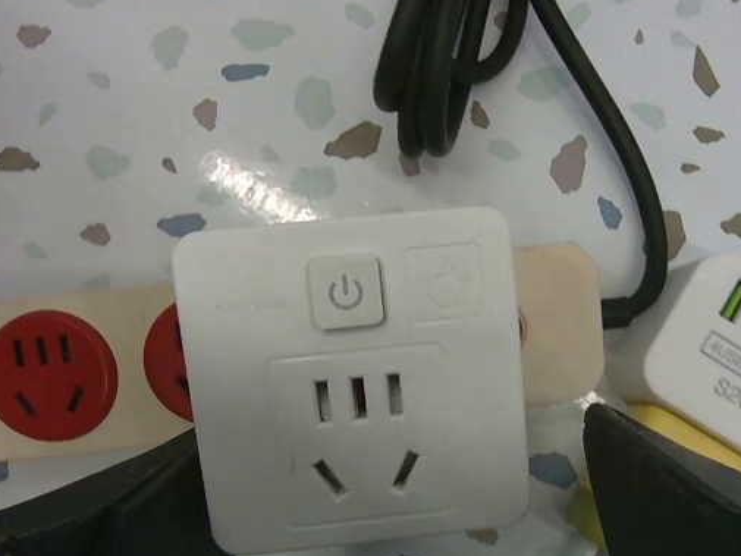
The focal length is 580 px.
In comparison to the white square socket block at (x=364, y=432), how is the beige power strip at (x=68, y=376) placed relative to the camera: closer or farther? Farther
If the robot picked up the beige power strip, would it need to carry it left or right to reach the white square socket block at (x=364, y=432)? Right
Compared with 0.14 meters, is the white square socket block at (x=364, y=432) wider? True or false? False
